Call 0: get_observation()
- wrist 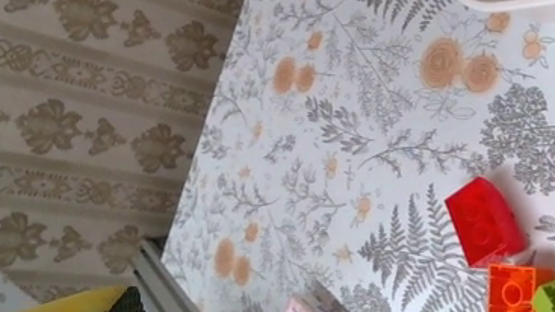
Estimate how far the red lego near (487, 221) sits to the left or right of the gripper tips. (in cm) Right: 8.4 cm.
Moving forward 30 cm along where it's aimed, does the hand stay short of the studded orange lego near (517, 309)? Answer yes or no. No.
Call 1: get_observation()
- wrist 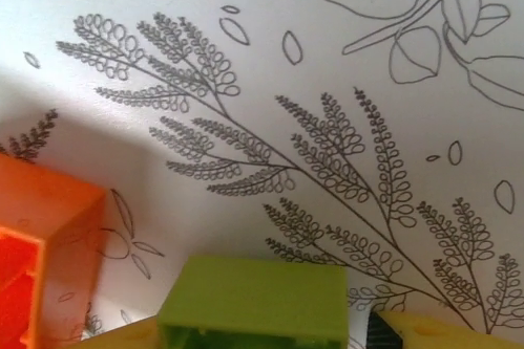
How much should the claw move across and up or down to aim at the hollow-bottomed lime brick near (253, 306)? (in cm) Left: 0.6 cm / up: 1.9 cm.
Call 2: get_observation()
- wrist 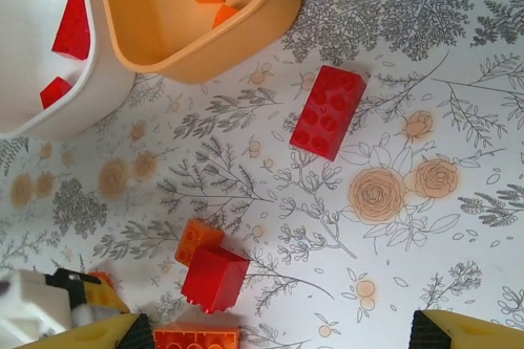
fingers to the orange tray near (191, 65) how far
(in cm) Around 26.7 cm.
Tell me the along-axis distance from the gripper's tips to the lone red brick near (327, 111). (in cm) Around 21.6 cm.
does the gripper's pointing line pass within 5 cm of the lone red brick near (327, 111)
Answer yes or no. Yes.
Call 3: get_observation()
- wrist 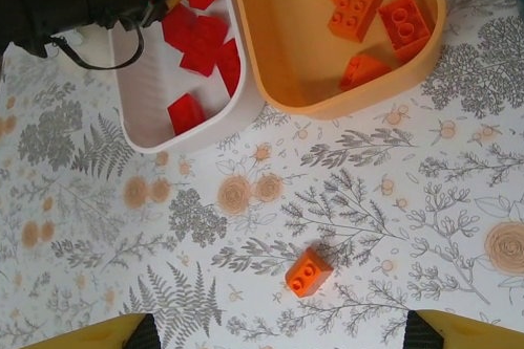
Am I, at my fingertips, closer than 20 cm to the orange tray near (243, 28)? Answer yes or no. No.
